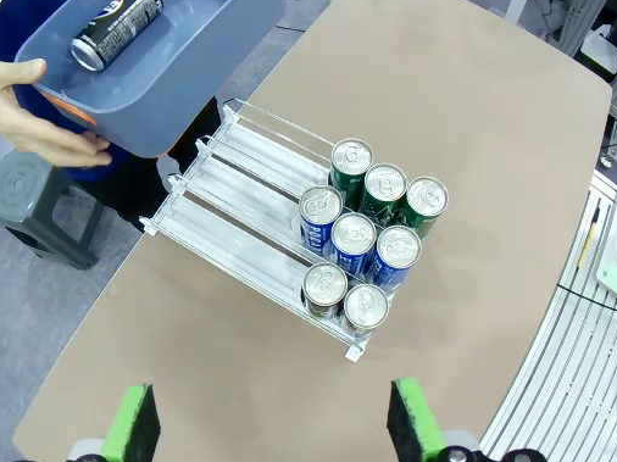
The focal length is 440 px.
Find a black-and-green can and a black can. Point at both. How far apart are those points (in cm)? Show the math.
Black-and-green can: at (351, 152), depth: about 52.6 cm
Black can: at (138, 6), depth: about 42.6 cm
Difference across the image: about 29.3 cm
Depth difference = 52.6 - 42.6 = 10.0 cm
Distance = sqrt(difference across the image^2 + depth difference^2) = sqrt(29.3^2 + 10.0^2) = 31.0 cm
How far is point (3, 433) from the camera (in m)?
1.45
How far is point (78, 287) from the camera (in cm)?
161.8
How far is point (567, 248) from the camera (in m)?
0.60
